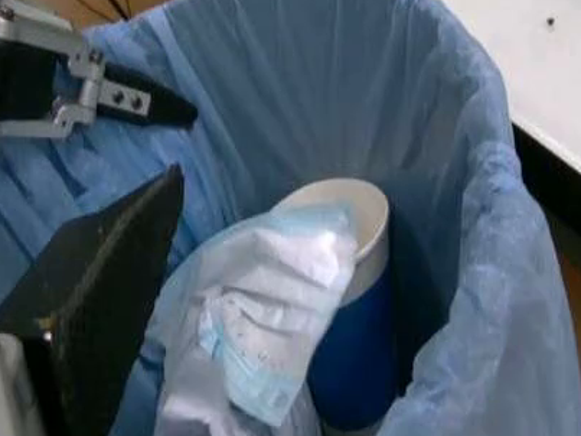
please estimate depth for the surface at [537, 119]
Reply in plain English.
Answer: Looking through the camera, the surface at [537, 119] is about 0.230 m away.
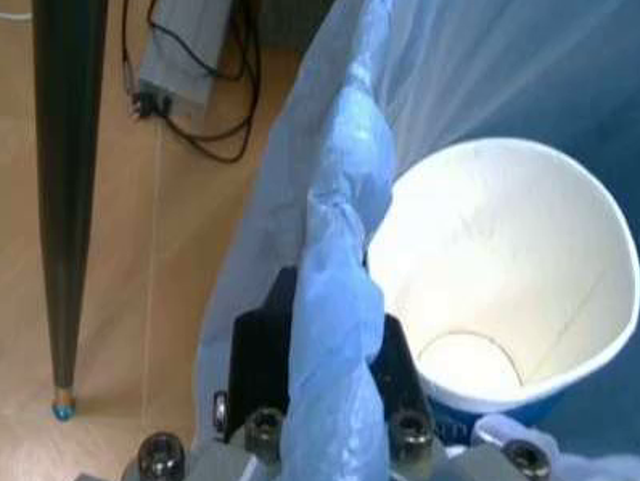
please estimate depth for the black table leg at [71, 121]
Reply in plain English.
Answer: Looking through the camera, the black table leg at [71, 121] is about 0.348 m away.
